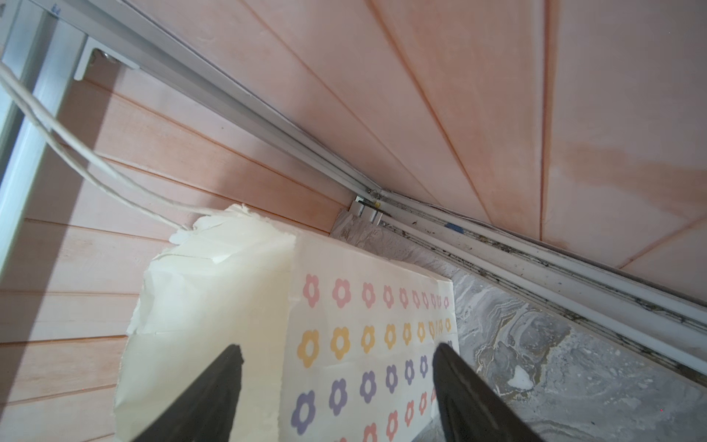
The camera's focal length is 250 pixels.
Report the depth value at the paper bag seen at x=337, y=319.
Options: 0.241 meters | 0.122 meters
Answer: 0.122 meters
